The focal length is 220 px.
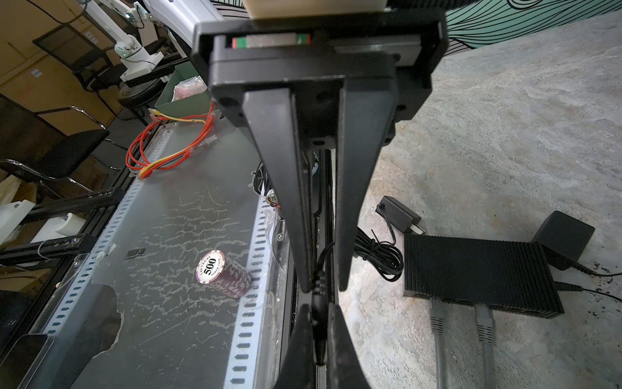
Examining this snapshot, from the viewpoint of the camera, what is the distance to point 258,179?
440 millimetres

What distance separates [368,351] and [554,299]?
189 millimetres

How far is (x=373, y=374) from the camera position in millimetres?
234

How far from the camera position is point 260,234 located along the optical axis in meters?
0.366

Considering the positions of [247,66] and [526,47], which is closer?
[247,66]

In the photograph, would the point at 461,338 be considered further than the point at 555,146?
No

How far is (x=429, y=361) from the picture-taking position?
0.229m

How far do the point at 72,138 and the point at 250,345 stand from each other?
2596mm

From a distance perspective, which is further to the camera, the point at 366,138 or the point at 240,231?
the point at 240,231

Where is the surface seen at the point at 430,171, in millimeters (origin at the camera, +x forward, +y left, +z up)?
(353, -178, 29)

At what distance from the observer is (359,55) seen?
80 millimetres

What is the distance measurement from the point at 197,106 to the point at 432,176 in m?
0.638

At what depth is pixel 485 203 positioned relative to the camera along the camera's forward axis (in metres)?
0.303

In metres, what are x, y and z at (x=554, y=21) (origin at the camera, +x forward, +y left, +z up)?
(0.507, -0.544, 0.369)

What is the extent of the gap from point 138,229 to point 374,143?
0.553 m

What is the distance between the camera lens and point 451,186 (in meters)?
0.330

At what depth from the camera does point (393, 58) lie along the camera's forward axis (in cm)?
8.2
